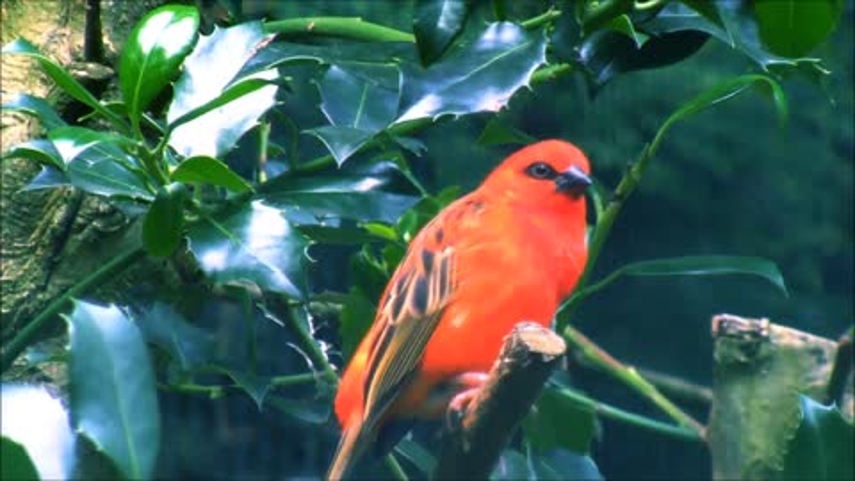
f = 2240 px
I'd like to know which is nearer the camera: the glossy leaf at pixel 342,195 or the twig at pixel 629,378.
Answer: glossy leaf
I'd like to know which is nearer the camera: pixel 531,187 or pixel 440,155.
Answer: pixel 531,187
From where this photo was taken, how far away is pixel 526,257? Measure in m.
Answer: 0.60
Depth reading at pixel 471,93? Measure in m.
Answer: 0.53
Distance, the twig at pixel 629,378 to the glossy leaf at pixel 342,195? Measure in m.
Answer: 0.19
If you measured straight from pixel 526,257 to pixel 440,155 with a ruler, what would you get? Measure in m.
Answer: 0.28
